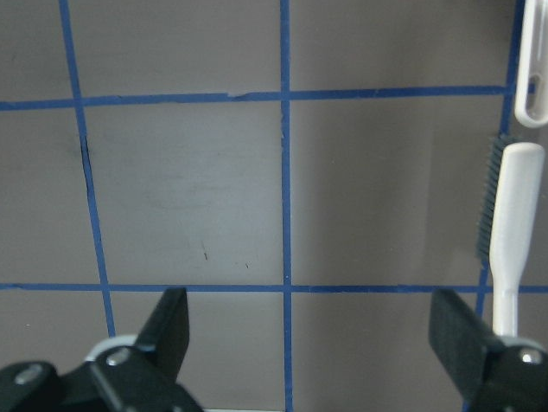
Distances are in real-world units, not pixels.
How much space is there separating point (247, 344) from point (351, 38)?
38.4cm

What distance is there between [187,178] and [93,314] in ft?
0.73

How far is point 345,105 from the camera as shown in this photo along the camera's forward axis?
1.466 feet

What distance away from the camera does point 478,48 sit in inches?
16.84

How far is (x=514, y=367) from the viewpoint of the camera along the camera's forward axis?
95mm

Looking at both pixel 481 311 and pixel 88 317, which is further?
pixel 88 317

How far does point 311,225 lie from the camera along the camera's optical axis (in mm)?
476

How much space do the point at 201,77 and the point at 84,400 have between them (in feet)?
1.34

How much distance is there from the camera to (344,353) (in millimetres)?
502

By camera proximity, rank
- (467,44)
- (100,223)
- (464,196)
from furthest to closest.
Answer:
(100,223) > (464,196) > (467,44)

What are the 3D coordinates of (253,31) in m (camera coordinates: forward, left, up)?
(0.434, 0.022, 0.189)

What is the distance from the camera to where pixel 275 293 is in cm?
49.6

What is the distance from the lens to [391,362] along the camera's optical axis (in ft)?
1.64

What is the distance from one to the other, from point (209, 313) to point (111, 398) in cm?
43.4

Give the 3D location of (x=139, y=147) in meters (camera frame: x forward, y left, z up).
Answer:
(0.471, 0.158, 0.069)

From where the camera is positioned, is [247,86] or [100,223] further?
[100,223]

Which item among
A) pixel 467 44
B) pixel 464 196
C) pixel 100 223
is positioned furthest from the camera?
pixel 100 223

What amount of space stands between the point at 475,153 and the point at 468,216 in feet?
0.24

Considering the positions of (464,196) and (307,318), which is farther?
(307,318)

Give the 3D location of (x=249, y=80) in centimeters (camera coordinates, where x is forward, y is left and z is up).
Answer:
(44.6, 2.7, 14.0)

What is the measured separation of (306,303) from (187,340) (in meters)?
0.38

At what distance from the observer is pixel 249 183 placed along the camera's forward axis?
47.2 centimetres

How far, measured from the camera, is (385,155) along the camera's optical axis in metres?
0.46
